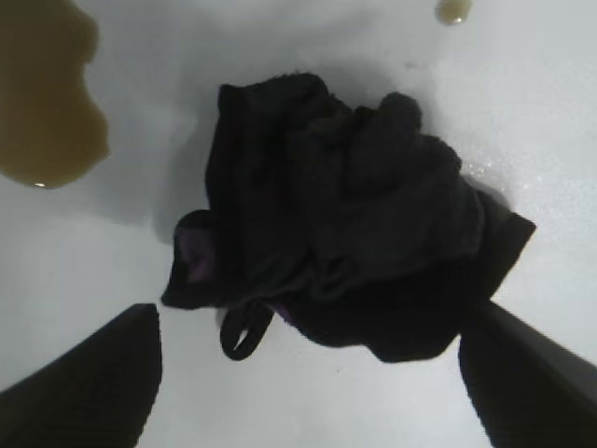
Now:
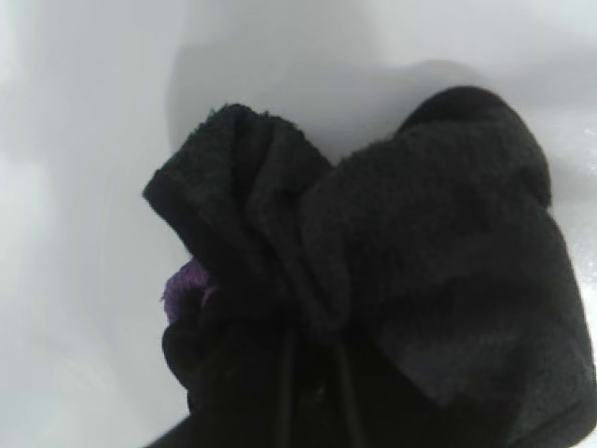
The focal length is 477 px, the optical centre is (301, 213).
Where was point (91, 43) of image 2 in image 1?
out of view
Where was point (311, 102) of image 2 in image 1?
out of view
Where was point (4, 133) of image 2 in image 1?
out of view
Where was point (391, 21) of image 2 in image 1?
out of view
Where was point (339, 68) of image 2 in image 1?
out of view
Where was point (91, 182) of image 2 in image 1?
out of view
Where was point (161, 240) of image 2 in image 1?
out of view
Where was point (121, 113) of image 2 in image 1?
out of view
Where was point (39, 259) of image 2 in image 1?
out of view
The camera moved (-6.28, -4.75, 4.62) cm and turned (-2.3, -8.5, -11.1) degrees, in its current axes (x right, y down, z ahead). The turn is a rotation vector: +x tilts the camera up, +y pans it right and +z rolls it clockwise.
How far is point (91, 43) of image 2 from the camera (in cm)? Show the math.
Same point in image 1: out of view, so can't triangulate
Estimated depth ≈ 14.0 cm
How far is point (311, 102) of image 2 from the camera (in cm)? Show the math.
Same point in image 1: out of view, so can't triangulate
Estimated depth ≈ 13.1 cm
